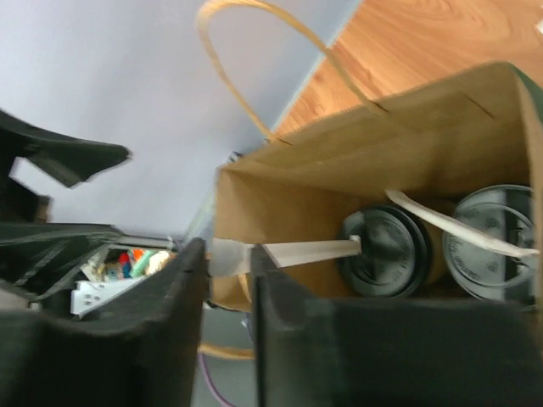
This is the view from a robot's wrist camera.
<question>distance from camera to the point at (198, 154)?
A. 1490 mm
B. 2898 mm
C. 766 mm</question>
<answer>C</answer>
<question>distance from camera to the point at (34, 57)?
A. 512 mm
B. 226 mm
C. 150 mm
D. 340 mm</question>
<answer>A</answer>
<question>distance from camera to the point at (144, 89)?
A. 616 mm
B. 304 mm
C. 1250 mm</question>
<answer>A</answer>
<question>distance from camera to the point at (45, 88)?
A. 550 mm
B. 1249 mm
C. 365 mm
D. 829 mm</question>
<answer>A</answer>
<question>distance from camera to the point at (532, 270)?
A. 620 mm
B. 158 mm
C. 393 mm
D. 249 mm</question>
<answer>D</answer>
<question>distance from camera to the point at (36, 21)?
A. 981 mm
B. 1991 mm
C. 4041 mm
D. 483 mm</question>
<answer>D</answer>
